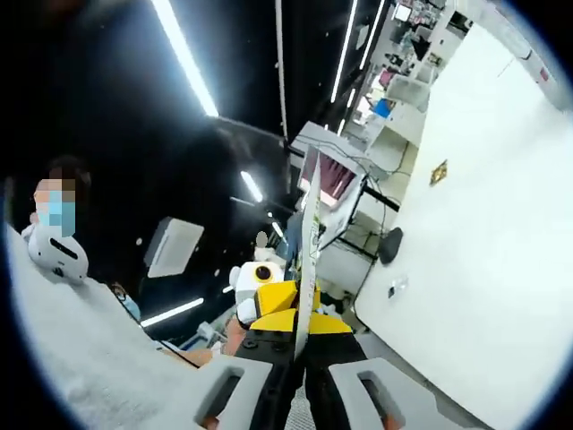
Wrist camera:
- depth reading for the point at (233, 109): 2.31 metres
- the point at (217, 163) observed depth: 2.57 metres
- the point at (417, 141) camera distance: 2.21 metres
- far object the point at (306, 107) vs the point at (164, 319): The point at (306, 107)
- Distance (the point at (417, 141), the point at (209, 236)): 3.98 metres
- the point at (209, 236)-the point at (429, 92) closer to camera: The point at (429, 92)
